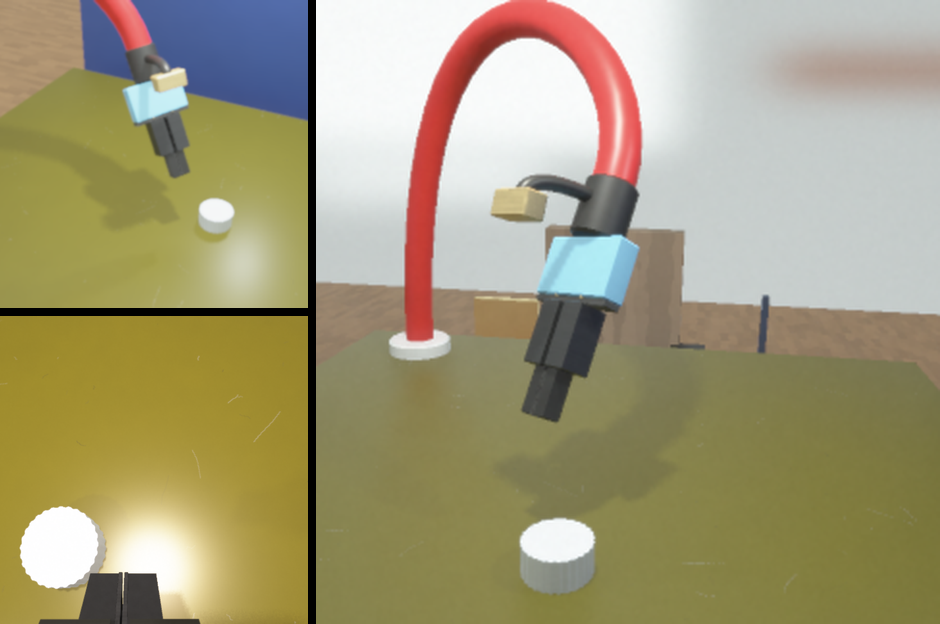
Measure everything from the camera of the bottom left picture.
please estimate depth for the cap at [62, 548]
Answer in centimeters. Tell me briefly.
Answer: It's roughly 23.8 cm from the lens.
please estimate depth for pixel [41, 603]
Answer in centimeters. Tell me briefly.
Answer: It's roughly 25.3 cm from the lens.
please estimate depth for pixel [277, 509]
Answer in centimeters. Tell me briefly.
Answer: It's roughly 26.4 cm from the lens.
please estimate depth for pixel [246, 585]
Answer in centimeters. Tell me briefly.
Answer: It's roughly 24.7 cm from the lens.
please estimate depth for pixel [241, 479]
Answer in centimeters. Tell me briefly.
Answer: It's roughly 27.4 cm from the lens.
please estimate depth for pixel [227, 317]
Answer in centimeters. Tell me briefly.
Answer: It's roughly 32.9 cm from the lens.
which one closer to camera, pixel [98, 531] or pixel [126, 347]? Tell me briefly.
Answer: The nearer one is pixel [98, 531].
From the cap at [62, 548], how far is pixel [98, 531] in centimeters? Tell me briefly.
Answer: About 2.9 cm, straight-line.
